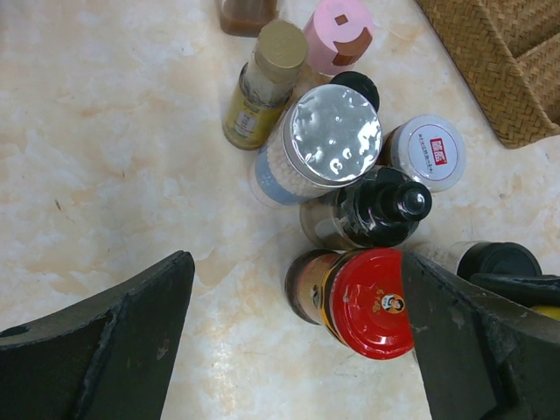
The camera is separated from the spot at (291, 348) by 13 inches.
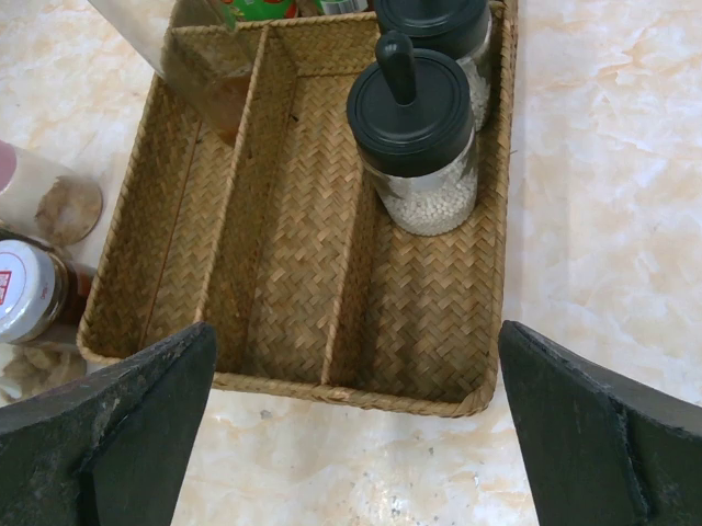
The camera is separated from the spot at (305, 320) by 13 inches.
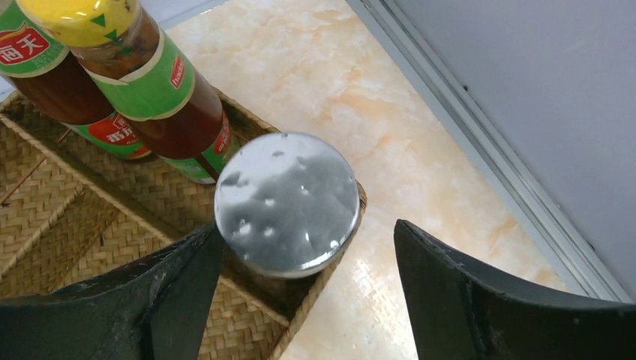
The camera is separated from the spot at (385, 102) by 12 inches.
